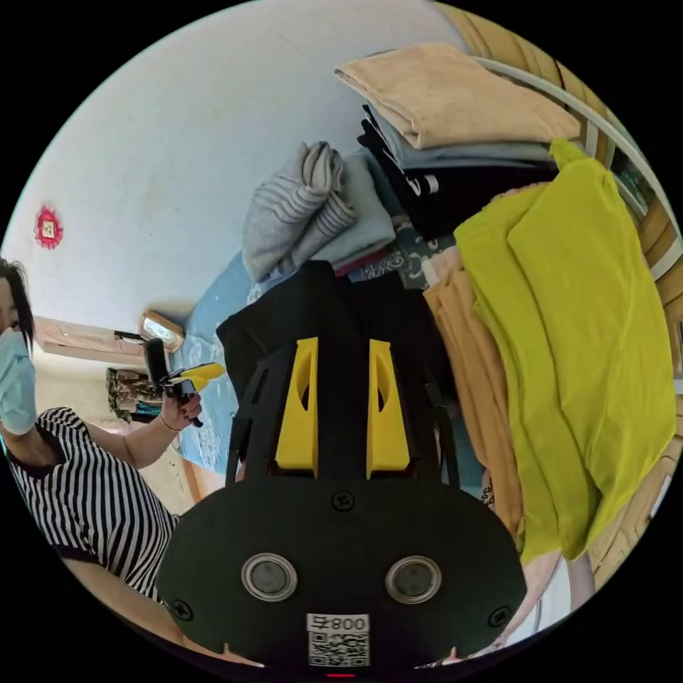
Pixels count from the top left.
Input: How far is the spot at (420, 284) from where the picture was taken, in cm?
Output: 33.4 cm.
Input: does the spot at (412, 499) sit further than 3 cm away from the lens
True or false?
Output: True.
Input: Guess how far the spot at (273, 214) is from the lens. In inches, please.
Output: 10.0 in.
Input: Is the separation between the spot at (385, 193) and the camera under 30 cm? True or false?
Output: False.
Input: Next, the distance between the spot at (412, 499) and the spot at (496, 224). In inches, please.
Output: 8.2 in.
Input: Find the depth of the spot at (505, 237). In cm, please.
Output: 12.4 cm.
